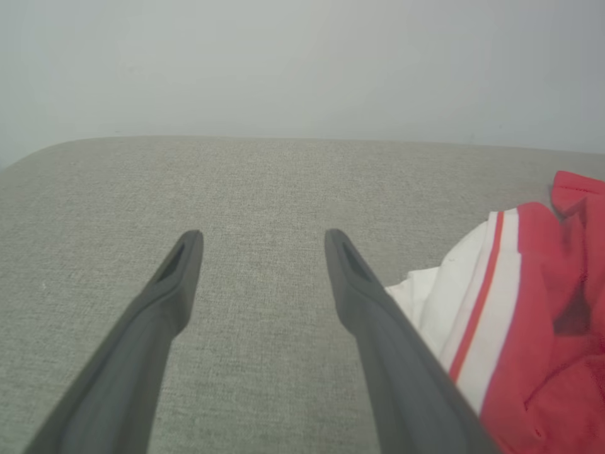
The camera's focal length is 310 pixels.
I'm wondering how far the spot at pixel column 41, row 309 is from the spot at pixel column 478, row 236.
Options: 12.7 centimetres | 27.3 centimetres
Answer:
27.3 centimetres
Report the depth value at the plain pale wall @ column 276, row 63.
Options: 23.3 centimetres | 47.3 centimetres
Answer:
47.3 centimetres
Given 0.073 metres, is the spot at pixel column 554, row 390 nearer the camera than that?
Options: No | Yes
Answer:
No
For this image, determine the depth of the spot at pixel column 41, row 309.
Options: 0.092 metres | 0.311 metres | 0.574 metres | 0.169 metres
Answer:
0.169 metres
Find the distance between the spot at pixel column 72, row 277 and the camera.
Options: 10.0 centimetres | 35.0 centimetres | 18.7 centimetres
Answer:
18.7 centimetres
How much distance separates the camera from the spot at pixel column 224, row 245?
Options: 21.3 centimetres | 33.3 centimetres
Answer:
21.3 centimetres
